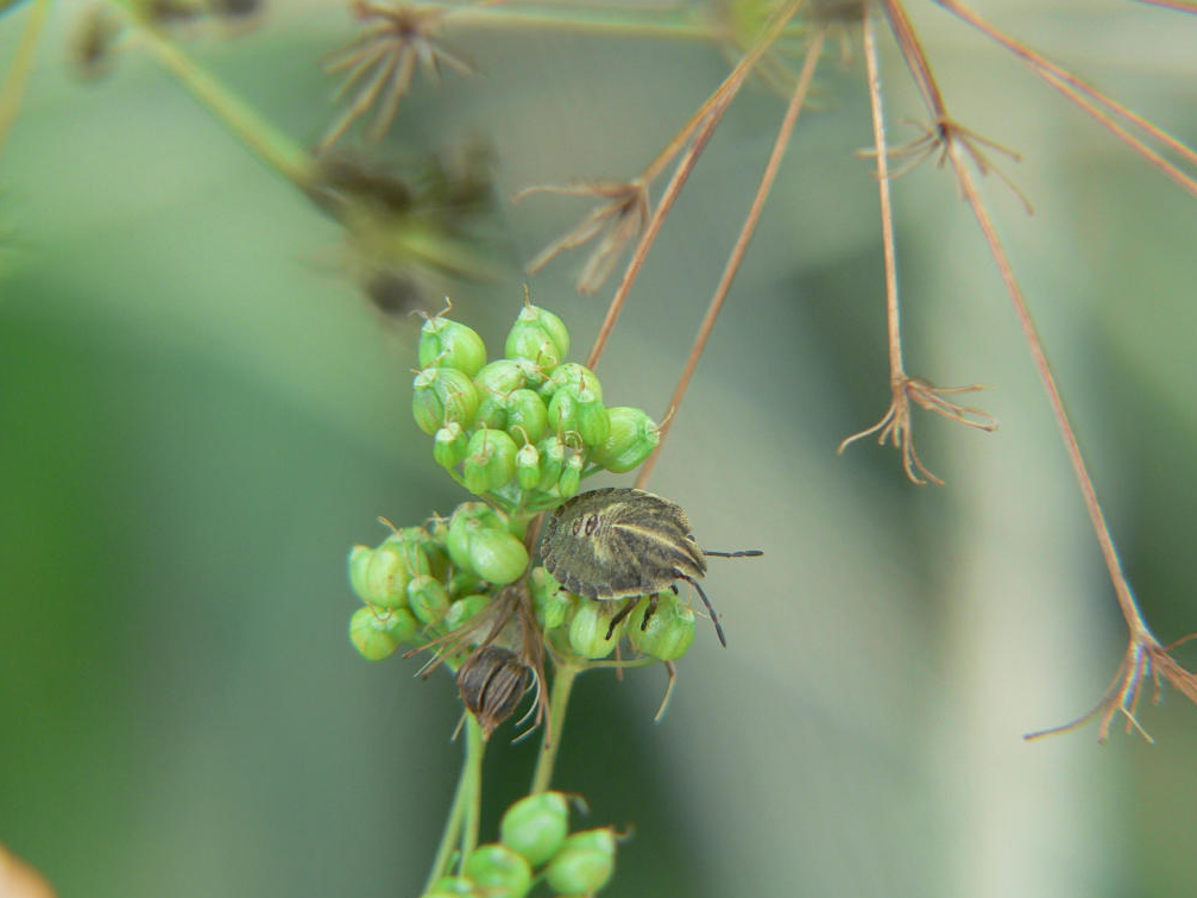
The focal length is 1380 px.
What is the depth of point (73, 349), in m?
0.104
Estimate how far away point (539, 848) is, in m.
0.064
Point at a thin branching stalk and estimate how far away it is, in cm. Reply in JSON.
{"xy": [739, 247], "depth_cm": 7.6}
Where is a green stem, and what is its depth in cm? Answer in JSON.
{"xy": [462, 803], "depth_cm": 6.9}
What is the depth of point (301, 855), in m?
0.105
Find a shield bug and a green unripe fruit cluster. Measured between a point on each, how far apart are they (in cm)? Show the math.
Shield bug: pixel (627, 550), depth ≈ 6.4 cm
Green unripe fruit cluster: pixel (521, 414), depth ≈ 6.5 cm
Offset in the image plane ≈ 0.8 cm
Depth offset = 6.5 - 6.4 = 0.1 cm
Distance = sqrt(offset in the image plane^2 + depth offset^2) = sqrt(0.8^2 + 0.1^2) = 0.8 cm
